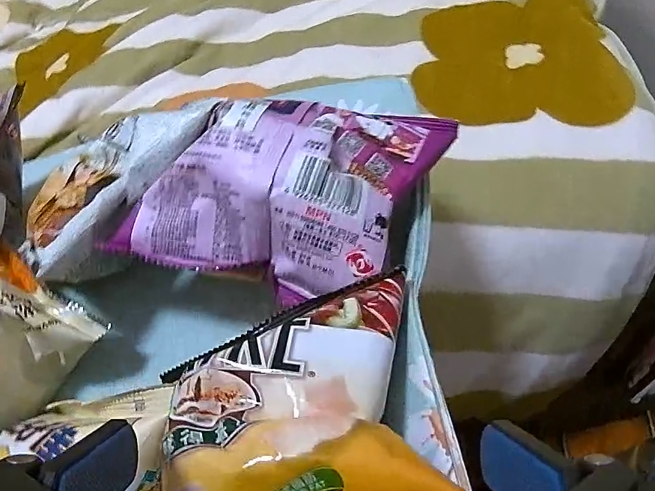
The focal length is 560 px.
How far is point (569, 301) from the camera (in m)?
0.523
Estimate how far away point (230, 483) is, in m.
0.142
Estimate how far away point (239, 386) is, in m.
0.158
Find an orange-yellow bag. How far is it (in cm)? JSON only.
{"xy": [286, 480], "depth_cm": 14.1}
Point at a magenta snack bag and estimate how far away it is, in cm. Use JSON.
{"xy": [331, 203], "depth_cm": 21.1}
